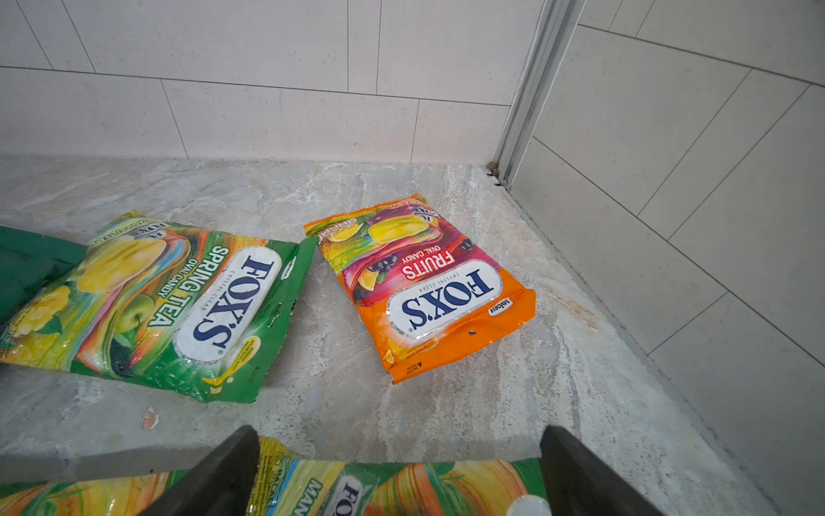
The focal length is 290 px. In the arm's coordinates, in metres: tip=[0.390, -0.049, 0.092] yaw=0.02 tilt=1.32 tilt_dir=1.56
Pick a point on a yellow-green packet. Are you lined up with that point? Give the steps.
Yellow-green packet: pixel (402, 487)
Going straight down, the gripper lands at: (389, 486)
Error right in the image ~ 0.006 m
Error up in the image ~ 0.001 m
Image right, in the arm's axes = (cos(yaw), sin(yaw)) = (cos(0.02), sin(0.02)) = (1.000, 0.020)
Image up, in the arm's axes = (-sin(yaw), cos(yaw)) = (-0.020, 1.000)
Move = error right * image right + error up * image up = 0.006 * (1.000, 0.020) + 0.001 * (-0.020, 1.000) = (0.006, 0.001) m
New position = tip + move = (0.390, -0.049) + (0.006, 0.001) = (0.396, -0.048) m
Length of the move = sqrt(0.006**2 + 0.001**2) = 0.006 m
Lined up (within 0.02 m)? 0.006 < 0.02, so yes
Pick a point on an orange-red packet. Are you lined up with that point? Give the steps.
Orange-red packet: pixel (429, 286)
Going straight down, the gripper lands at: (389, 486)
Error right in the image ~ 0.024 m
Error up in the image ~ 0.117 m
Image right, in the arm's axes = (cos(yaw), sin(yaw)) = (cos(0.02), sin(0.02)) = (1.000, 0.020)
Image up, in the arm's axes = (-sin(yaw), cos(yaw)) = (-0.020, 1.000)
Move = error right * image right + error up * image up = 0.024 * (1.000, 0.020) + 0.117 * (-0.020, 1.000) = (0.022, 0.117) m
New position = tip + move = (0.390, -0.049) + (0.022, 0.117) = (0.412, 0.068) m
Length of the move = sqrt(0.022**2 + 0.117**2) = 0.119 m
Lined up (within 0.02 m)? 0.119 >= 0.02, so no
